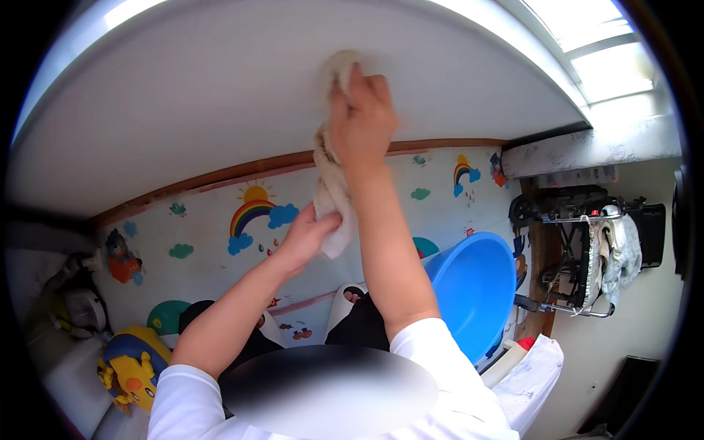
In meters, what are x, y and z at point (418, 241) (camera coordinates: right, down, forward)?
(0.261, 0.065, 0.809)

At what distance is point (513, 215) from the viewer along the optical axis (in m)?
0.982

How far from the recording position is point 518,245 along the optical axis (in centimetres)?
104.7

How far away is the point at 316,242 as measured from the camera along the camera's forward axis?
294mm

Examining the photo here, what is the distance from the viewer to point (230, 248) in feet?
1.889

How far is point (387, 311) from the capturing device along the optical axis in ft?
0.943

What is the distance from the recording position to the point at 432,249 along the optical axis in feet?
2.699

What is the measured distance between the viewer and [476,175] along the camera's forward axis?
916 mm

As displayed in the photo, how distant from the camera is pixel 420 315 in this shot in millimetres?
269

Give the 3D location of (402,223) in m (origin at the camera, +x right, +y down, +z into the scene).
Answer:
(0.069, -0.001, 0.280)

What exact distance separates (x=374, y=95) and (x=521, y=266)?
137.8 cm

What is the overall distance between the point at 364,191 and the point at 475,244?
1.912 feet

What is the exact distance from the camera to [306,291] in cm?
66.9

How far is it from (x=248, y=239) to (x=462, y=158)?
36.12 inches

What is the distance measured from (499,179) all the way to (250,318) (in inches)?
48.34

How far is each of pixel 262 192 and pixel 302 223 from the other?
14.80 inches

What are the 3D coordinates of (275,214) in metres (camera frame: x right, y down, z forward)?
(-0.214, -0.028, 0.640)
